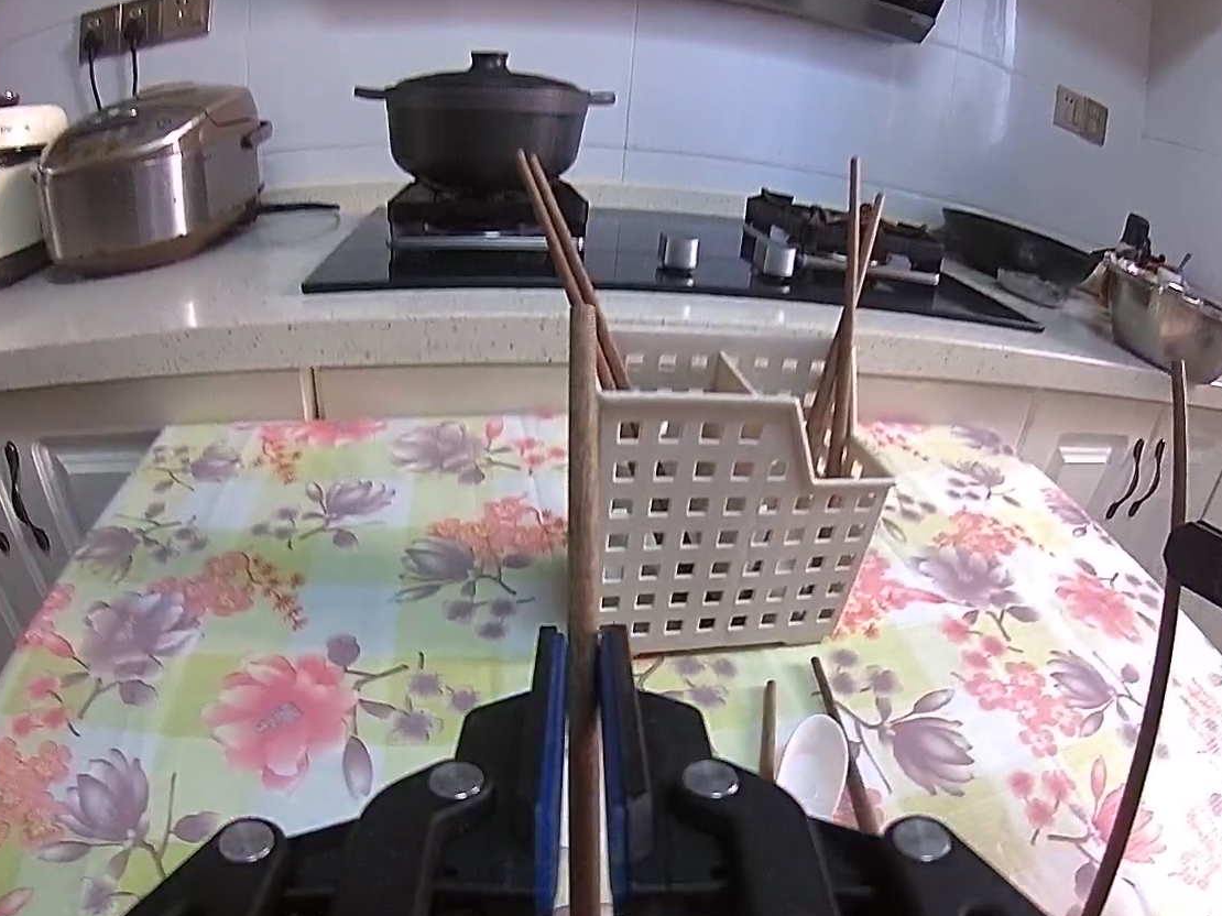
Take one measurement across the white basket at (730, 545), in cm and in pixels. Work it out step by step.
Actual span ≈ 15.8 cm
Edges: (745, 339), (745, 645)
Apparent span = 645 - 339 = 306 px
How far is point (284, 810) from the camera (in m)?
0.24
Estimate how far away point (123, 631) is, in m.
0.32
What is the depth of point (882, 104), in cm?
98.0
